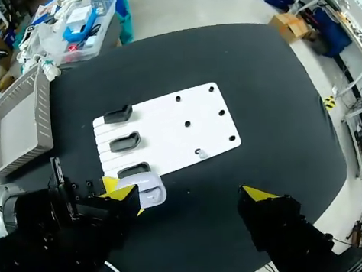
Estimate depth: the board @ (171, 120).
Estimated at 34 centimeters.
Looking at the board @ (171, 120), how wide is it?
My estimate is 16 centimeters.
